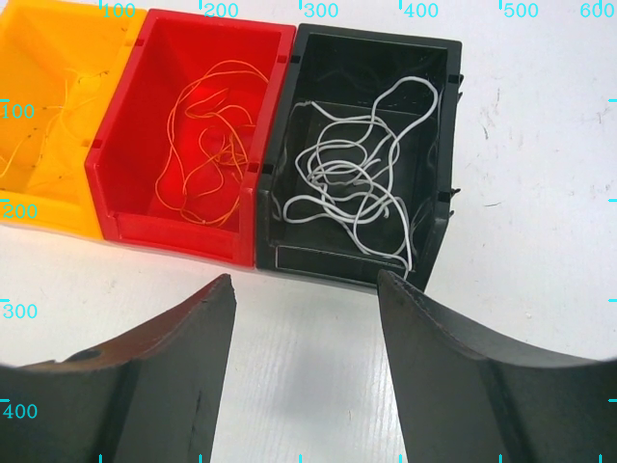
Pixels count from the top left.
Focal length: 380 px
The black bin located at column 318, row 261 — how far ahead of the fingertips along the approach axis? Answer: 0.070 m
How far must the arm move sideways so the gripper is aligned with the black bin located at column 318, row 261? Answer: right 0.007 m
